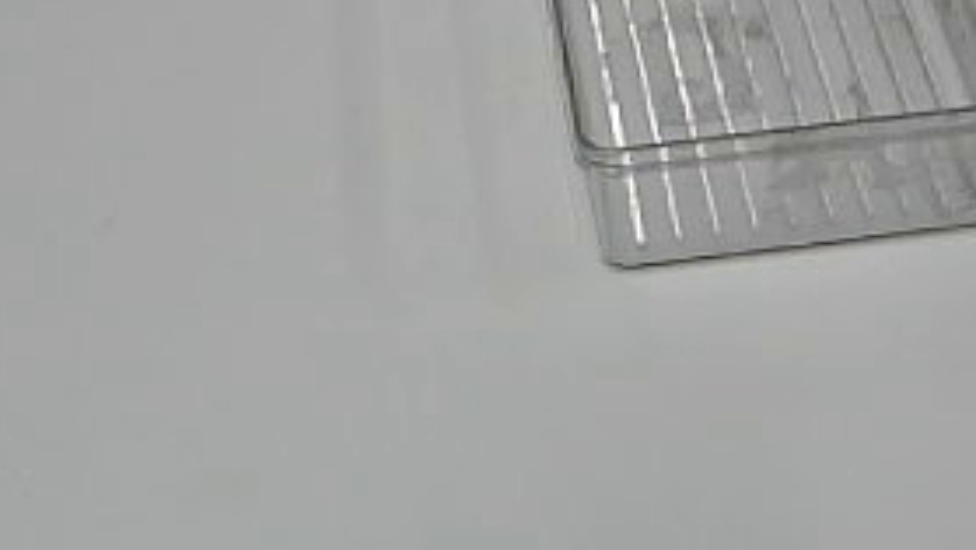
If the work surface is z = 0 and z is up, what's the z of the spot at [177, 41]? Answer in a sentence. Its height is 0.0 cm.
